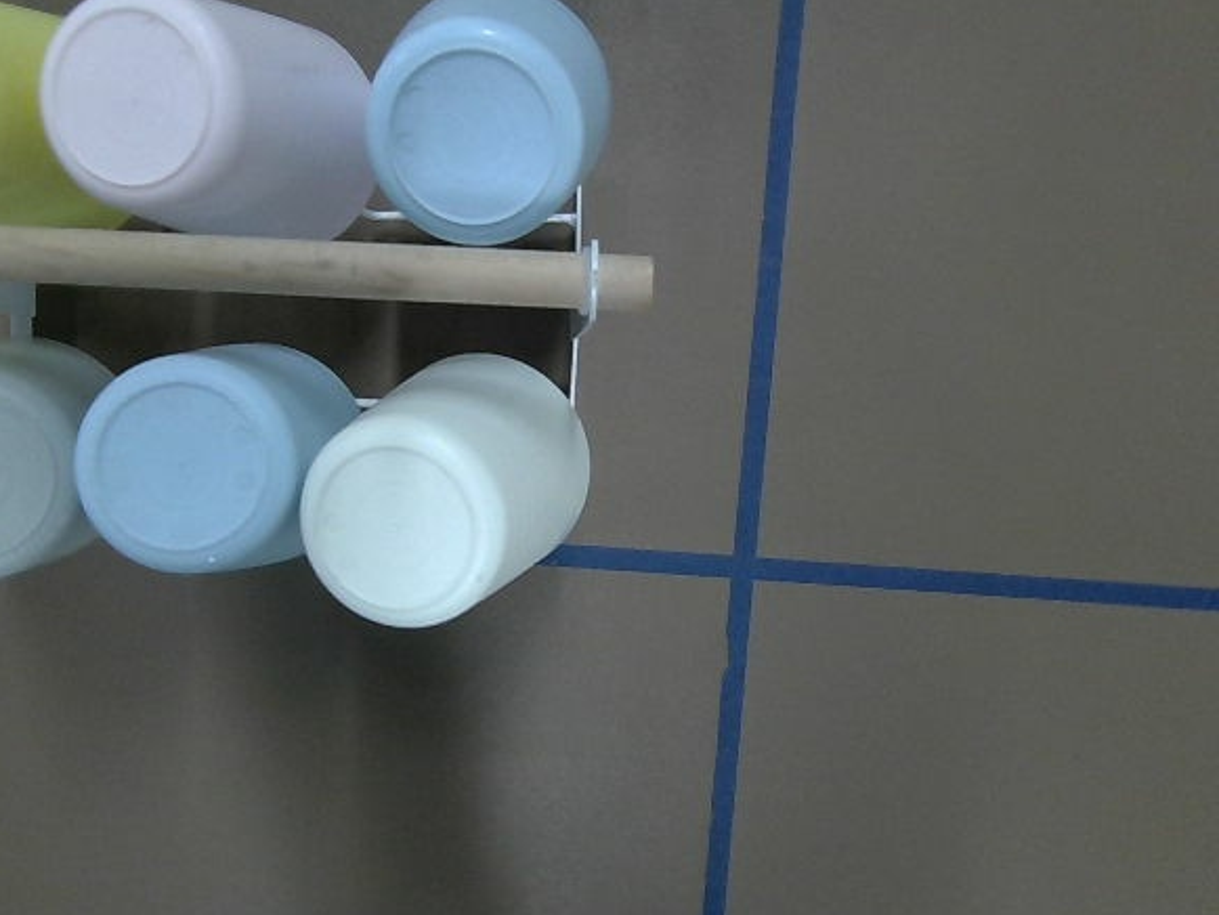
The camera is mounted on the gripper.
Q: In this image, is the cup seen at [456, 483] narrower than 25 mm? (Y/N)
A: N
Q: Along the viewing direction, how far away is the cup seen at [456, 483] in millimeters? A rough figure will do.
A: 249 mm
